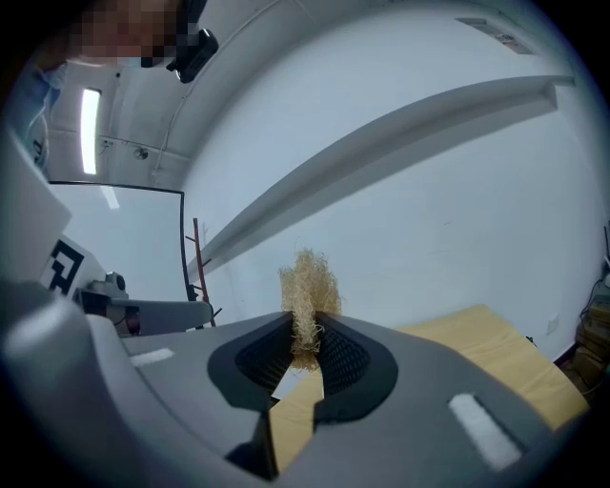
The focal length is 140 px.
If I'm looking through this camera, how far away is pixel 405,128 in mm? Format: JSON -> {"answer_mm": 445}
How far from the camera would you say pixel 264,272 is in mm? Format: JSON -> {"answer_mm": 860}
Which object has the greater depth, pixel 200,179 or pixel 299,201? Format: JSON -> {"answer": "pixel 200,179"}
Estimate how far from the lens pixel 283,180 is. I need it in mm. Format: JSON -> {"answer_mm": 625}
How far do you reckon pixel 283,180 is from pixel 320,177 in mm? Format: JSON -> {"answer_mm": 183}
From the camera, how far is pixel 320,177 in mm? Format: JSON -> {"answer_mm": 668}
